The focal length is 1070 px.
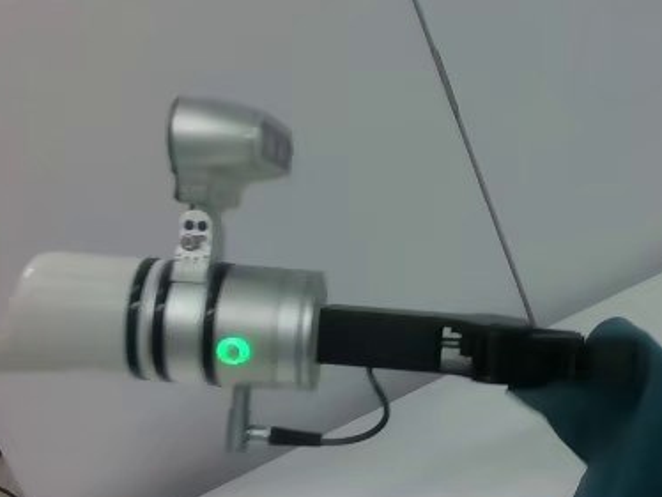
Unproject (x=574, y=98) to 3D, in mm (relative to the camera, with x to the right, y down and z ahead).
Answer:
(182, -113, 793)

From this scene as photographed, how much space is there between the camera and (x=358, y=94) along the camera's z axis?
0.761m

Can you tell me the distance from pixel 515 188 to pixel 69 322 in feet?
1.397

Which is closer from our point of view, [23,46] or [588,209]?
[23,46]

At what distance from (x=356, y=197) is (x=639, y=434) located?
353 mm

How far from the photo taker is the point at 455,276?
804 mm

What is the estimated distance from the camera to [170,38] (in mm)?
728

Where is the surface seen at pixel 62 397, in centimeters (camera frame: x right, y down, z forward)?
(-18.6, 10.4, 76.5)

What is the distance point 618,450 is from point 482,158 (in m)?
0.354

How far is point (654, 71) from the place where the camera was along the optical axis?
0.802m

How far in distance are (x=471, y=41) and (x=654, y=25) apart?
0.144 metres

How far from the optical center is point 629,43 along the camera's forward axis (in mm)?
793

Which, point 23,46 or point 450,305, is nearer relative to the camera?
point 23,46

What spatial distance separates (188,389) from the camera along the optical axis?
78.3 cm

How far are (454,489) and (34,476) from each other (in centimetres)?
31.7

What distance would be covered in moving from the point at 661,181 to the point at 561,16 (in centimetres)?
15.3

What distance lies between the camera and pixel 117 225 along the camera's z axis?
2.456 feet

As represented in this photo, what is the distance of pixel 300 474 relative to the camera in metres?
0.737

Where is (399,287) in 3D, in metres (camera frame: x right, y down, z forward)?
(0.051, 0.029, 0.797)

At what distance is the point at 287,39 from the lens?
0.743 meters
